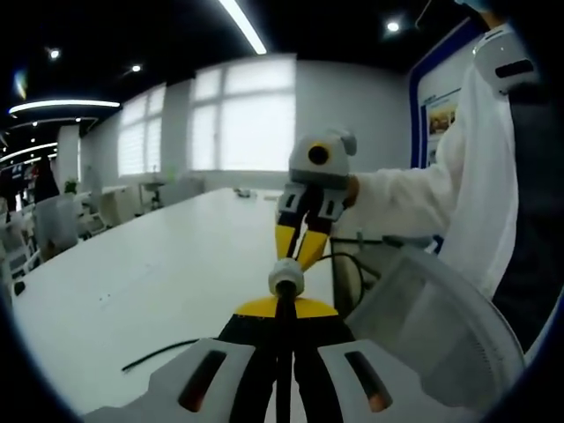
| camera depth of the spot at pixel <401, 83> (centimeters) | 173 |
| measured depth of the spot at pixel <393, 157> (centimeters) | 207 |
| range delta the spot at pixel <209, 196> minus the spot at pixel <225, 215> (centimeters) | 55 |
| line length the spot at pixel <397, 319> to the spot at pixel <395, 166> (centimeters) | 239 |
